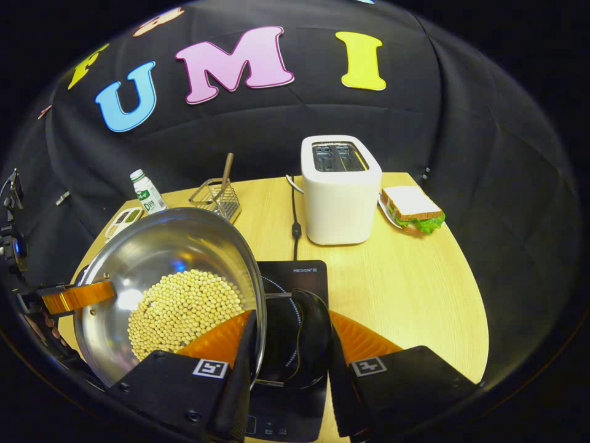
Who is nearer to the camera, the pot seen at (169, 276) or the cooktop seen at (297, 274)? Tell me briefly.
The pot is closer.
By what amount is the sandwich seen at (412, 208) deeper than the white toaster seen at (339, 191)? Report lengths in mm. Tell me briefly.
My estimate is 67 mm.
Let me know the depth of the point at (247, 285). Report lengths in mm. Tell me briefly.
167 mm from the camera.
